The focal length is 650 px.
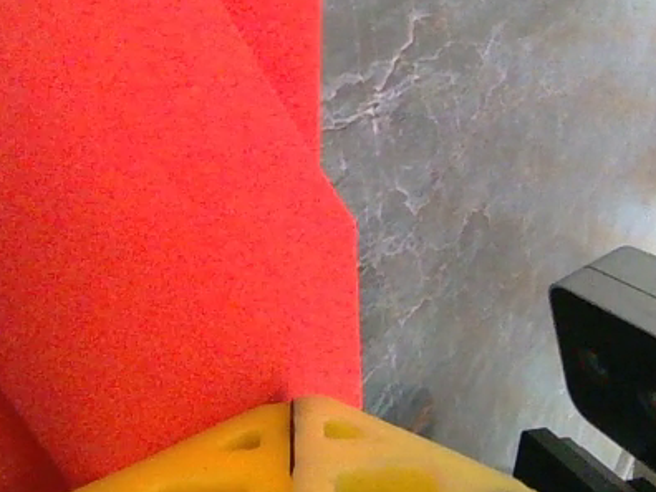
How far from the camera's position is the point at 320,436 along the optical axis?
8.0 centimetres

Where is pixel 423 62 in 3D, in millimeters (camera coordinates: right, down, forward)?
(20, -39, 135)

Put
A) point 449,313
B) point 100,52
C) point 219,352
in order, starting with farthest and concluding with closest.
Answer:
point 449,313 → point 219,352 → point 100,52

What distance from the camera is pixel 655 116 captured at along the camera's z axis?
1.391 feet

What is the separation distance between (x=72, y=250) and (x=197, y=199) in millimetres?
15

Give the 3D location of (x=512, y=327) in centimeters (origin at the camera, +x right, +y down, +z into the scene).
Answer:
(6.2, 2.7, 22.4)

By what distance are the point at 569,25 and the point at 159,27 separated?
19.6 centimetres

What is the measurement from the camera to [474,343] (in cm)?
19.3

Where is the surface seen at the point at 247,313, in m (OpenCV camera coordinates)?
(-0.010, 0.008, 0.081)

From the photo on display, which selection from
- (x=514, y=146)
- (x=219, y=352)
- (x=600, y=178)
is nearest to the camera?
(x=219, y=352)

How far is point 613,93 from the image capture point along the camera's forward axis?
30.2 centimetres

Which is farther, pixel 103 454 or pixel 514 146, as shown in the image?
pixel 514 146

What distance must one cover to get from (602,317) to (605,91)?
0.570 feet

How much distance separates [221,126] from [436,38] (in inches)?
3.23

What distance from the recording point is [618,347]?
0.149 m

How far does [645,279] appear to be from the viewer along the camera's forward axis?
0.150m

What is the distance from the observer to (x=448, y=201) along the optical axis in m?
0.160

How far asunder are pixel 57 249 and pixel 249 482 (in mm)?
32

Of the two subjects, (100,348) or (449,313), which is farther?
(449,313)

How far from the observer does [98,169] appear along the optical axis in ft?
0.200

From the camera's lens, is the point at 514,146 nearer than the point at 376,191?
No

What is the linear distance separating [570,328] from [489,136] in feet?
0.175

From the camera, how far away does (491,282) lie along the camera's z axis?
0.197 m
